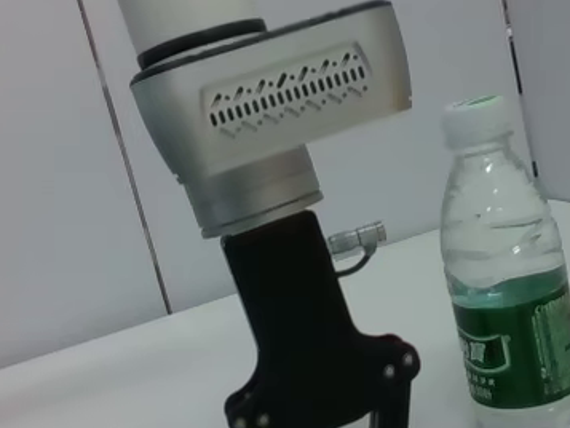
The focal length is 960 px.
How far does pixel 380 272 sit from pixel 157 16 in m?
0.53

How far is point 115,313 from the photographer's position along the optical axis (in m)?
0.91

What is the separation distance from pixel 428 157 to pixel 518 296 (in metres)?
0.53

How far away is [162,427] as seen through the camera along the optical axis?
0.65 meters

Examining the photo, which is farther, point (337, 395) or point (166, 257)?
point (166, 257)

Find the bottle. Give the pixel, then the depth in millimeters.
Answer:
(513, 304), 461 millimeters

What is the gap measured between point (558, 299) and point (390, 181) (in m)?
0.51

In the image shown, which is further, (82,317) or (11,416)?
(82,317)

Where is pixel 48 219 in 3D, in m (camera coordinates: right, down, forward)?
(-0.207, 0.005, 0.878)

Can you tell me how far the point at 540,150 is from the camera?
3.254 ft

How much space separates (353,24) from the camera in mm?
369

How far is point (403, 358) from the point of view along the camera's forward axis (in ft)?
1.40

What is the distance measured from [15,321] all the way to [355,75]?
59.0cm

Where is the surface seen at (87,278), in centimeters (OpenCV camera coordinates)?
(-17.7, 5.9, 89.4)

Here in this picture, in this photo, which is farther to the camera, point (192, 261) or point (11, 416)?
point (192, 261)

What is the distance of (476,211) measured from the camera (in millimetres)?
464

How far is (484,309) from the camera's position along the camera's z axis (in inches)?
18.35

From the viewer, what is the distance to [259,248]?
0.41 metres
